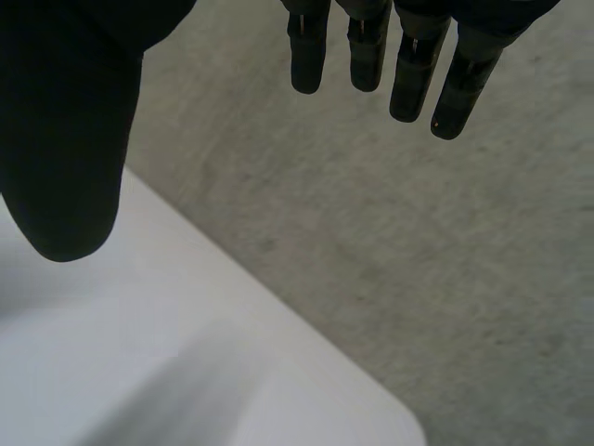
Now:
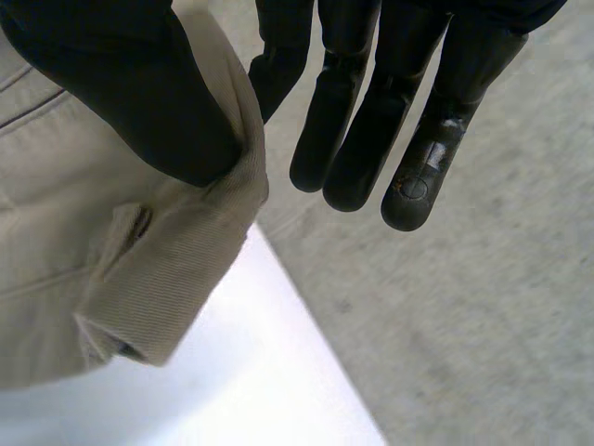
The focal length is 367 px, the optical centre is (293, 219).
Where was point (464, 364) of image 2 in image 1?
[388, 256]
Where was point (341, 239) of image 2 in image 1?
[244, 181]
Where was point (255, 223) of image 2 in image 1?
[155, 194]
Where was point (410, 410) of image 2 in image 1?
[355, 316]
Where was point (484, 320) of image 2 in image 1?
[393, 210]
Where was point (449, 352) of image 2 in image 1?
[373, 250]
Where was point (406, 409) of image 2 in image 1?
[351, 317]
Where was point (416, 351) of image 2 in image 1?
[344, 261]
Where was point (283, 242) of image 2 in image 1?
[189, 204]
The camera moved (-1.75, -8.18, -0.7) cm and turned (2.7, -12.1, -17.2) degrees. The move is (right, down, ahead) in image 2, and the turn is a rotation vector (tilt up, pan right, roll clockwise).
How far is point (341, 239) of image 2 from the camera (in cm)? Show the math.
In image 1: (244, 181)
Lens distortion: small
Corrected for the turn = (244, 181) rotated by (-2.7, 12.1, 17.2) degrees = (332, 197)
Parallax in y = 197 - 239 = -42 px
Pixels from centre = 197 - 219 = -22 px
Depth = (focal length * move down - pixels from centre * move ahead) / parallax = (367 * (-8.18) - (-22) * (-0.7)) / (-42) = (-3002.06 - 15.4) / (-42) = -3017.46 / (-42) = 71.8 cm
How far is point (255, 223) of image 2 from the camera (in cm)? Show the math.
In image 1: (155, 194)
Lens distortion: small
Corrected for the turn = (155, 194) rotated by (-2.7, 12.1, 17.2) degrees = (247, 186)
Parallax in y = 186 - 223 = -37 px
Pixels from centre = 186 - 219 = -33 px
Depth = (focal length * move down - pixels from centre * move ahead) / parallax = (367 * (-8.18) - (-33) * (-0.7)) / (-37) = (-3002.06 - 23.1) / (-37) = -3025.16 / (-37) = 81.8 cm
